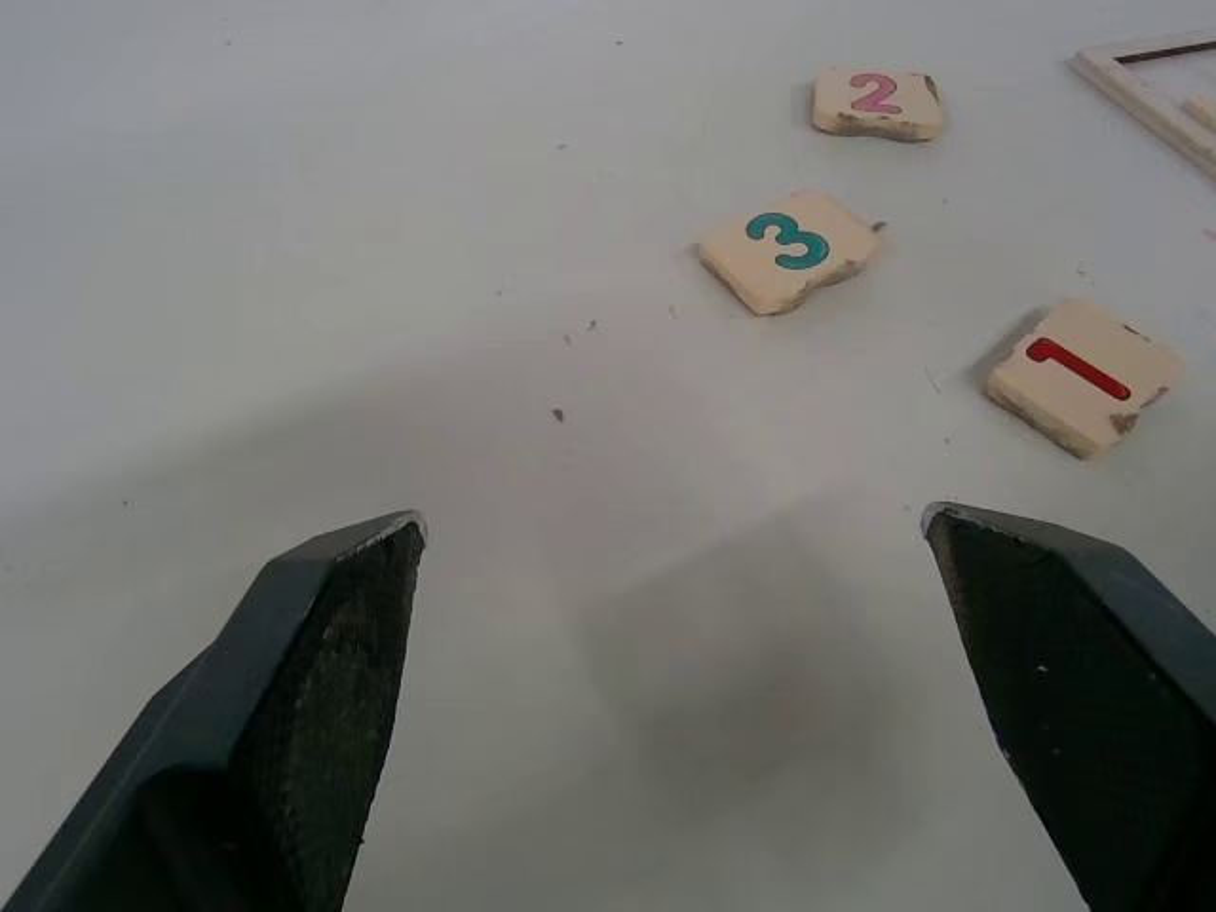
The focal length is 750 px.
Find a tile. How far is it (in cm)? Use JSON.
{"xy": [1083, 375], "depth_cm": 15.3}
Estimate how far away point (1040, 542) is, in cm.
7.8
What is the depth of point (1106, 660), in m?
0.066
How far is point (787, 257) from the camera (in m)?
0.169
